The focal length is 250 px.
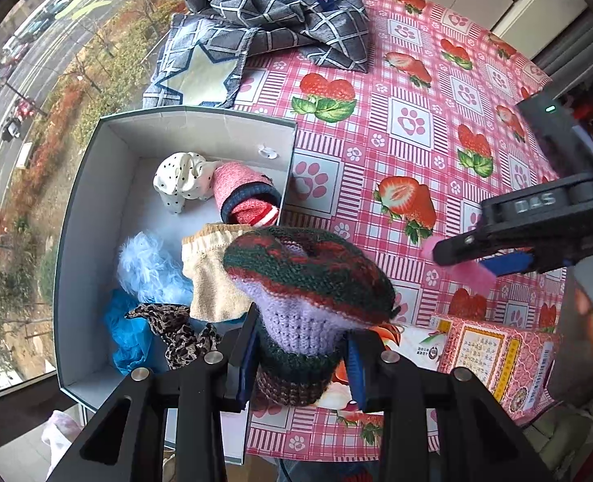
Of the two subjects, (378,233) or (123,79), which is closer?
(378,233)

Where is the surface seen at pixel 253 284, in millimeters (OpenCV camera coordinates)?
(-14, 14, 78)

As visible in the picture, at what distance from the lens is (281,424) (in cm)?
23.9

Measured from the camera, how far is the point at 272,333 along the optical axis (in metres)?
0.08

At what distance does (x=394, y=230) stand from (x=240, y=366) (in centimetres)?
25.5

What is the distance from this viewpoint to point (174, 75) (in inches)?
10.55

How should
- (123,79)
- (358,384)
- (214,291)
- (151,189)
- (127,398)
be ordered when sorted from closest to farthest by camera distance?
(127,398)
(358,384)
(214,291)
(151,189)
(123,79)

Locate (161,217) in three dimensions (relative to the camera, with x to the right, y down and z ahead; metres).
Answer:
(-0.158, -0.028, 0.262)

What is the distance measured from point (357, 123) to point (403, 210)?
129 mm

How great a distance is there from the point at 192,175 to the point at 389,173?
23.0 cm

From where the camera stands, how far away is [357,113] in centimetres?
30.0

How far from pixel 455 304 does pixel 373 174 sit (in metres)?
0.20

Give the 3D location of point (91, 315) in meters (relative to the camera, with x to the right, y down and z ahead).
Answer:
(-0.230, 0.082, 0.201)

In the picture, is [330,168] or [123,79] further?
[123,79]

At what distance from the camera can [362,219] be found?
282 mm

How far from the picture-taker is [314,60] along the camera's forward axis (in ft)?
1.00

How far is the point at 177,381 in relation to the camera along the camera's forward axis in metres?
0.07

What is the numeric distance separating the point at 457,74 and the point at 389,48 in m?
0.15

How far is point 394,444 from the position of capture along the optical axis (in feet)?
0.13

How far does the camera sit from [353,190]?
0.938 feet

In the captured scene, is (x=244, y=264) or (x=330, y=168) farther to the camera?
(x=330, y=168)

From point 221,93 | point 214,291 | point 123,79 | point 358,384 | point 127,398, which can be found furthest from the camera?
point 123,79
